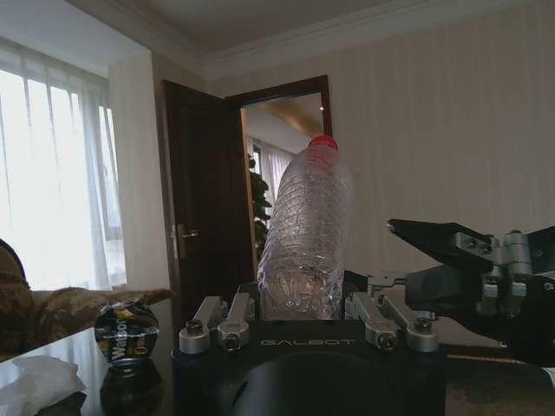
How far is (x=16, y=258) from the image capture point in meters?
1.730

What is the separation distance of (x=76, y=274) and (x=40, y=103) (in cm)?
132.0

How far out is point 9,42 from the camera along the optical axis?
234.3cm

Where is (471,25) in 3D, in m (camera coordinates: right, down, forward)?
(1.270, -1.253, 2.279)

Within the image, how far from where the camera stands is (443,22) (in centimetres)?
233.5

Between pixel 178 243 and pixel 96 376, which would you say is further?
pixel 178 243

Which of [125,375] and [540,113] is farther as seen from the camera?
[540,113]

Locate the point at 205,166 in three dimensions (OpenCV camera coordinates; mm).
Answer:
(-576, -345, 2588)

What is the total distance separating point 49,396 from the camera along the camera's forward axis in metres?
0.432

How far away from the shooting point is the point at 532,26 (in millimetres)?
2156

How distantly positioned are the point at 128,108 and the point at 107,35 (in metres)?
0.486

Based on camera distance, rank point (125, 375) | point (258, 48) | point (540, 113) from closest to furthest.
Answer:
point (125, 375) → point (540, 113) → point (258, 48)

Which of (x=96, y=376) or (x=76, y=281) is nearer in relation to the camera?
(x=96, y=376)

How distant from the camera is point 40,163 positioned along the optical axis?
248.0 cm

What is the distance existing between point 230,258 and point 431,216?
155.5cm

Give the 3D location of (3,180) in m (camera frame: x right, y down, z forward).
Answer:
(-1.846, -0.211, 2.249)

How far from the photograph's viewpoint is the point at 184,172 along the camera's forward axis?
241.2 cm

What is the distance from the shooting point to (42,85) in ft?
8.363

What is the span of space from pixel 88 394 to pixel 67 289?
142.8cm

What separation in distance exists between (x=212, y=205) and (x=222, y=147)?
1.611 ft

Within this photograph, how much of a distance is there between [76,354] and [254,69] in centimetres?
267.1

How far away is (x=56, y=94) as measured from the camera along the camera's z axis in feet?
8.681

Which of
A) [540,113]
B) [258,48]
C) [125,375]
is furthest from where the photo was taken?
[258,48]
